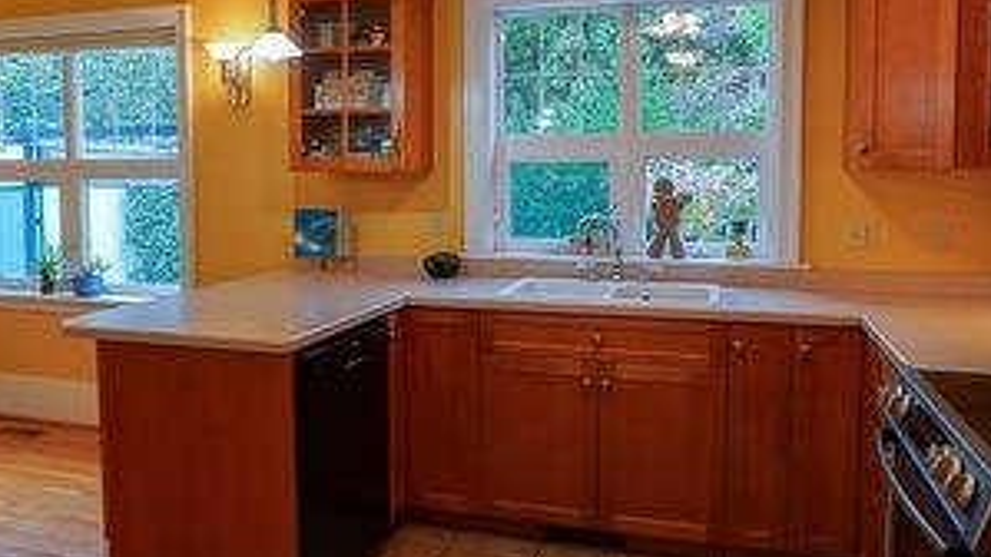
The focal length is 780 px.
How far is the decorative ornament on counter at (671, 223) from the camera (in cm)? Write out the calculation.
Endpoints: (666, 177), (658, 259)
True span ≈ 34.7 cm
Span in the image = √((666 − 658)² + (259 − 177)²) = 82 px
Depth = focal length × true span / span in the image = 780 × 34.7 / 82 = 330.1 cm
